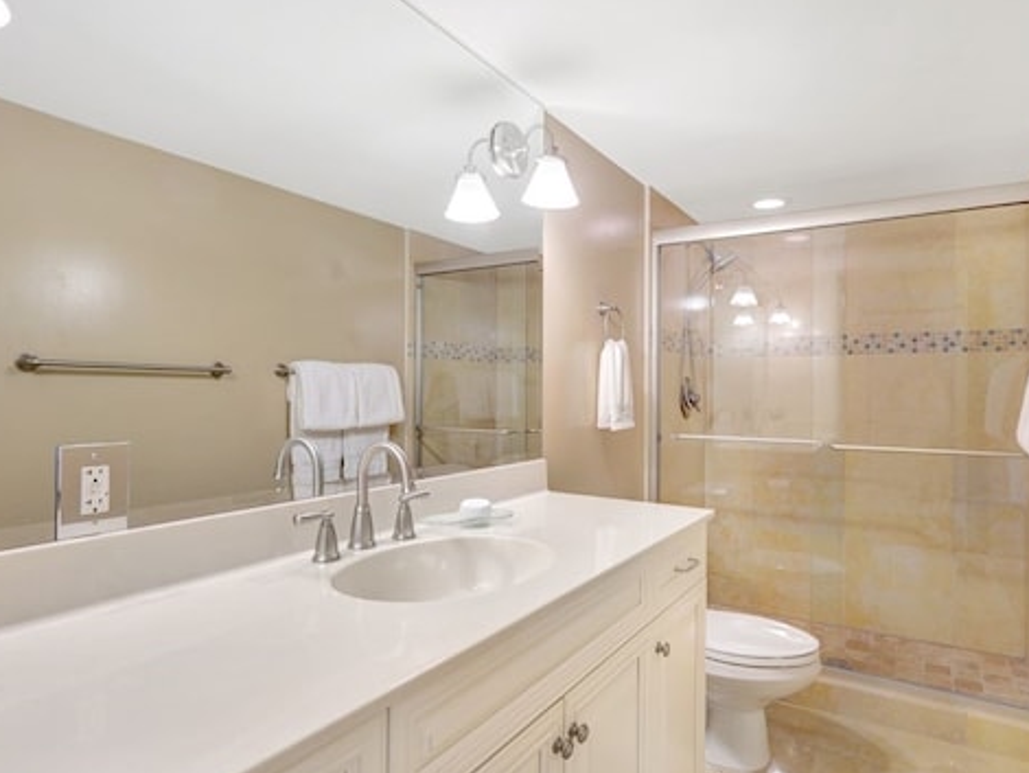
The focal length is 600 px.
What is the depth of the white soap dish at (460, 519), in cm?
148.3
